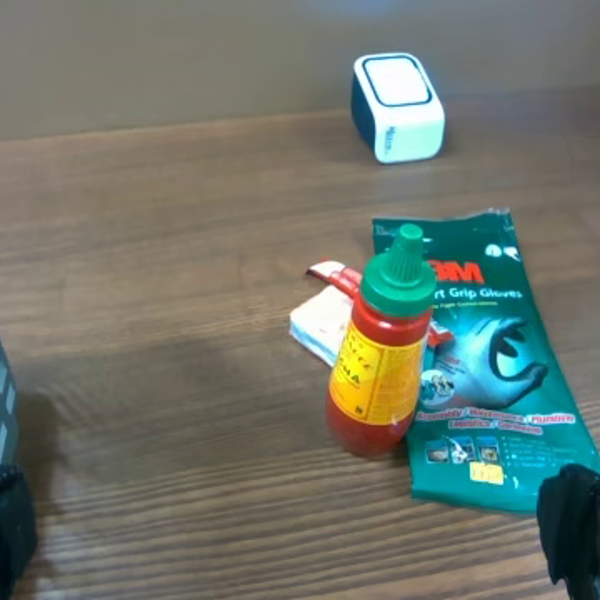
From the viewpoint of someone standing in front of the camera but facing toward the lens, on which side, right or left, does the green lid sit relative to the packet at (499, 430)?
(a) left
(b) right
b
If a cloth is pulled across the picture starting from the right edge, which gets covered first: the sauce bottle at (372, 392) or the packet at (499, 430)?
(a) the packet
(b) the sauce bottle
a
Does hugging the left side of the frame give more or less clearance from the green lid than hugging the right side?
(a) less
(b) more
b
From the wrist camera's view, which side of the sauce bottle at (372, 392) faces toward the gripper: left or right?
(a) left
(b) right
a
